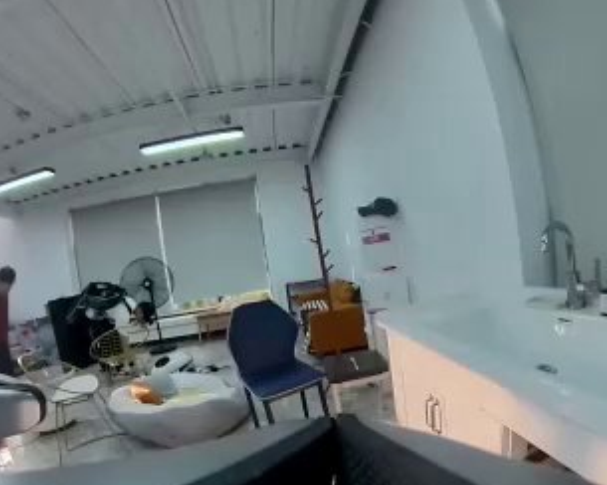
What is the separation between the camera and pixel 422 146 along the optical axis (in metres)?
1.58

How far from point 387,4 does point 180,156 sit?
12.269 ft

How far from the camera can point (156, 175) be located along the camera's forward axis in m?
4.63

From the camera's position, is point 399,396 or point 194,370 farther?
point 194,370

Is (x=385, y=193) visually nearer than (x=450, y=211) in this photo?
No

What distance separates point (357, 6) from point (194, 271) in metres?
4.11

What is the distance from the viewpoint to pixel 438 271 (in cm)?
155.5

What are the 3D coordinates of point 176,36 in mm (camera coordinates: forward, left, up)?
(2151, 1055, 1661)

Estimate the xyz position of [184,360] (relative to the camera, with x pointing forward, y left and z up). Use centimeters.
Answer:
(296.5, 128.2, -122.2)

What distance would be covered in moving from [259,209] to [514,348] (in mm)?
4245

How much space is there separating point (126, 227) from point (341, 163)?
3.53 meters

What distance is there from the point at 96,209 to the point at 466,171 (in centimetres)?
531.4

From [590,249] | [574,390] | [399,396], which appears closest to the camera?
[574,390]

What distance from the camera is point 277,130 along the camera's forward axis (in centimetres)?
430.8

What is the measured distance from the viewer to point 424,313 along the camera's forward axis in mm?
1013

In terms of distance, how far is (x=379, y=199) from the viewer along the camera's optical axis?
2.07 meters

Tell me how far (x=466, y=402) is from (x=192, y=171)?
4853mm

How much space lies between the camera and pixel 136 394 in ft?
5.96

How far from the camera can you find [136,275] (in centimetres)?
437.6

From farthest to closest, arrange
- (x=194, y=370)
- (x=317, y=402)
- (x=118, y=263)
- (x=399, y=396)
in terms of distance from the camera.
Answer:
1. (x=118, y=263)
2. (x=194, y=370)
3. (x=317, y=402)
4. (x=399, y=396)

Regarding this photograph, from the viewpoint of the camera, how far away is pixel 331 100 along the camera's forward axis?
3.25m

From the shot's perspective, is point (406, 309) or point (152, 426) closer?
point (406, 309)

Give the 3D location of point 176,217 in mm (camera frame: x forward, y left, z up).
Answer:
(4673, 2017, 407)
